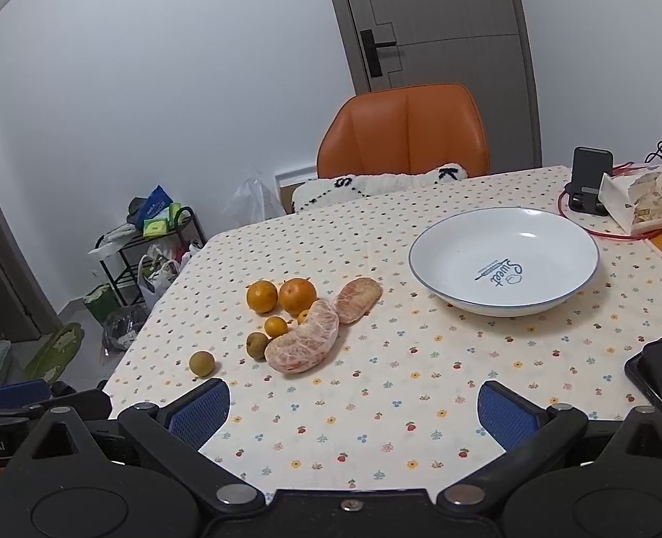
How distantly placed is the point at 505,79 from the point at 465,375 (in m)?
1.808

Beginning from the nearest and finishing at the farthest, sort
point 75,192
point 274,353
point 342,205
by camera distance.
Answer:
point 274,353, point 342,205, point 75,192

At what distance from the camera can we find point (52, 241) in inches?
88.32

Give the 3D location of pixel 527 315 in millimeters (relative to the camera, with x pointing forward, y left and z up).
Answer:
(338, -188, -43)

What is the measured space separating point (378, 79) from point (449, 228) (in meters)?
1.483

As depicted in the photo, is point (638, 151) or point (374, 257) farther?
point (638, 151)

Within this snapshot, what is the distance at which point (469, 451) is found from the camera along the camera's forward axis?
239 millimetres

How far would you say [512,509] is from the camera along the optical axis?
0.153 feet

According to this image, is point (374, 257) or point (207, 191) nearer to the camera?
point (374, 257)

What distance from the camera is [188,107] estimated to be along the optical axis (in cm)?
179.8

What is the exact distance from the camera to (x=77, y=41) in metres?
1.574

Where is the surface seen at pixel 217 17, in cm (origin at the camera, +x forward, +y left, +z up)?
(155.9, 56.8, 123.4)

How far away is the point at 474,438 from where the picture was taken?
24.6cm

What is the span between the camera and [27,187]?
80.29 inches

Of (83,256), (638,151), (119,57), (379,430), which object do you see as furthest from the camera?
(83,256)

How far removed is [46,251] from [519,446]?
10.112 feet

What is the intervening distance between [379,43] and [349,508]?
189.3 centimetres

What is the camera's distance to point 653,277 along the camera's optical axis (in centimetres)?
31.6

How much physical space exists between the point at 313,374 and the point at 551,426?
11.63 inches

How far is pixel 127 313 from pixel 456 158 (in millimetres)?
1808

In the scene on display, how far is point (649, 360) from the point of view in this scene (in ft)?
0.722

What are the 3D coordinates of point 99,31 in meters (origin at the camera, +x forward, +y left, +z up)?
(1.557, 1.291, 1.321)

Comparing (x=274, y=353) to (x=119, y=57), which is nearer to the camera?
(x=274, y=353)
